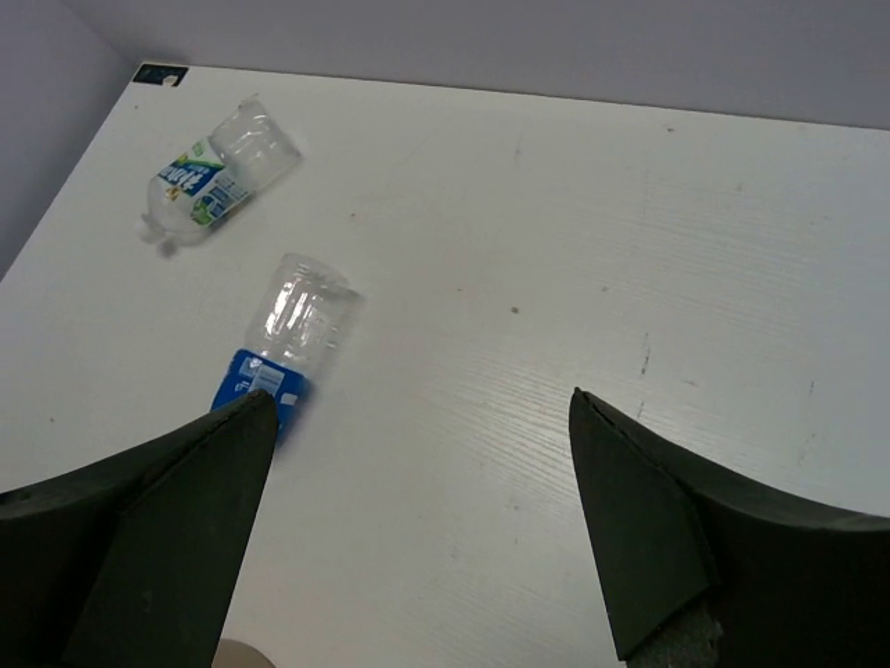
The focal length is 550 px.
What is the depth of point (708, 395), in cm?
38.1
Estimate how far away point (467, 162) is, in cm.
52.8
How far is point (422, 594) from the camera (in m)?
0.40
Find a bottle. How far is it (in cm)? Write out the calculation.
Position in the image: (245, 153)
Edges: (142, 237), (278, 126)
Size in the image = sqrt((278 - 142)^2 + (237 - 126)^2) = 176 px
Physical size ≈ 19.9 cm
Depth = focal length * physical size / size in the image = 550 * 19.9 / 176 = 62.2 cm
